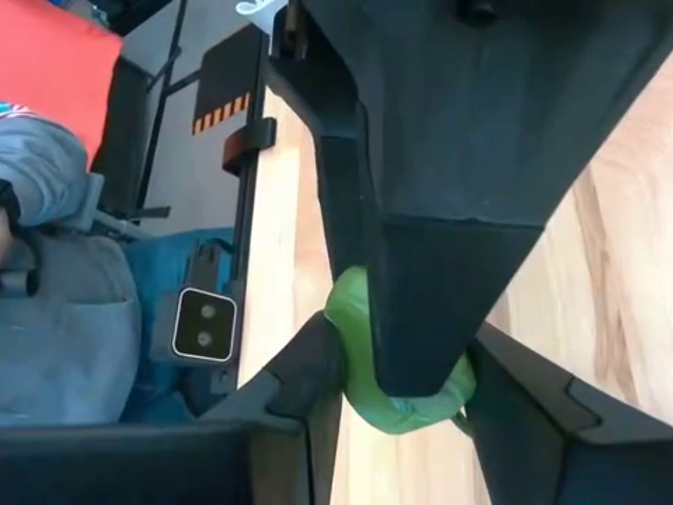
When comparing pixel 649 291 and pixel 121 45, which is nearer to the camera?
pixel 649 291

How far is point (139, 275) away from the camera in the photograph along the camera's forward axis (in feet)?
2.362

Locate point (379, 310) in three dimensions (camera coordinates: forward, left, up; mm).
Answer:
(74, -7, -9)

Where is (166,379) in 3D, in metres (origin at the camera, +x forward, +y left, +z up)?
(0.702, 0.256, -0.192)

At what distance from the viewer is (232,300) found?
12.40 inches

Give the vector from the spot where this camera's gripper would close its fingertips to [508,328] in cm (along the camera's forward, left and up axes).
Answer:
(10.3, -6.4, -1.8)

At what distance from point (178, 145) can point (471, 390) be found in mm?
2320

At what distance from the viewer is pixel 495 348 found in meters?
0.084

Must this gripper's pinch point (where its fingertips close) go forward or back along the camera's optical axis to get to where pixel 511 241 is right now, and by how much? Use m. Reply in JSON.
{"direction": "back", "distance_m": 0.039}

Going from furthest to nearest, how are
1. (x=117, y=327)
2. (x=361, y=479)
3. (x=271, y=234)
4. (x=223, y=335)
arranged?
1. (x=117, y=327)
2. (x=271, y=234)
3. (x=223, y=335)
4. (x=361, y=479)

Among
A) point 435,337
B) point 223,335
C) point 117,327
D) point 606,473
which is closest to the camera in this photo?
point 606,473

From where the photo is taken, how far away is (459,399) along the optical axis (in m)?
0.090

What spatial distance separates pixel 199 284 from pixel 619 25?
288 millimetres

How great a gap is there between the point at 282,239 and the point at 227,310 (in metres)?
0.061

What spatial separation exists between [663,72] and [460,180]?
0.693ft

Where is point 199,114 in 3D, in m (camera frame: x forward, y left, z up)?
(2.194, 0.643, 0.654)

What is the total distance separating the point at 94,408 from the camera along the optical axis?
0.588m

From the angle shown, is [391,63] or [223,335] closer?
[391,63]

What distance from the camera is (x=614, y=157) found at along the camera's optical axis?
8.05 inches

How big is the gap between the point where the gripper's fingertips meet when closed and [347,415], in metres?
0.160

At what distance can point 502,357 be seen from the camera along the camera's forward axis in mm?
80

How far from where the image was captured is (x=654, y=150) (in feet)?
0.639

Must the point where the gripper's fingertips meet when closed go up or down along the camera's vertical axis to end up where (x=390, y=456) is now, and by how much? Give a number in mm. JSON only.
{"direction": "down", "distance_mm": 85}

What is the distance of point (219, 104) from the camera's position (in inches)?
83.11

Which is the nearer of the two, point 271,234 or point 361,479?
point 361,479

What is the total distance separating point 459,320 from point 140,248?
2.489 feet

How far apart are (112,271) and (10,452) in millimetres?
714
